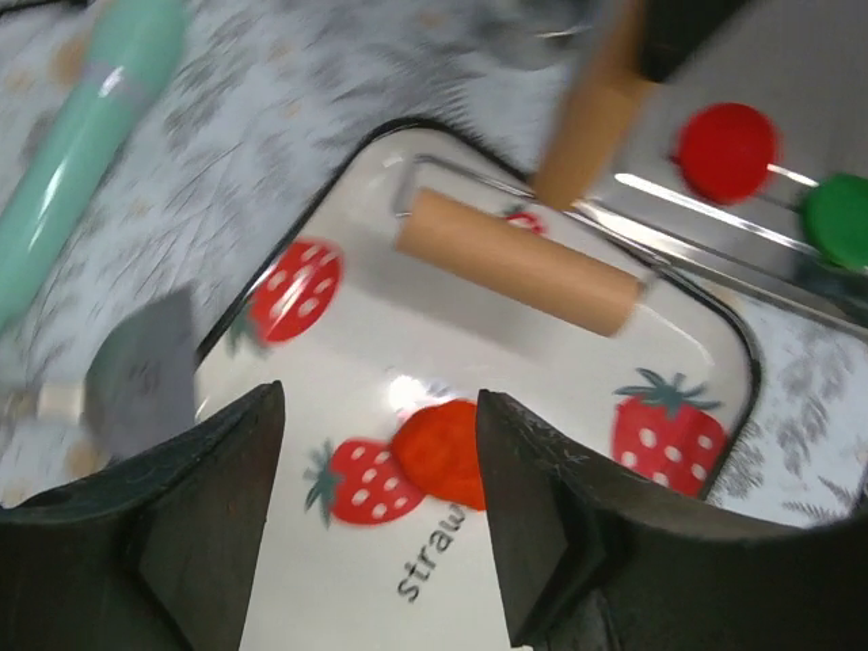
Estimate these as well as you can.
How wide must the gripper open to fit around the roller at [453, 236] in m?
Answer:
0.027 metres.
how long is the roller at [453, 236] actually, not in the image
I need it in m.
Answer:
0.100 metres.
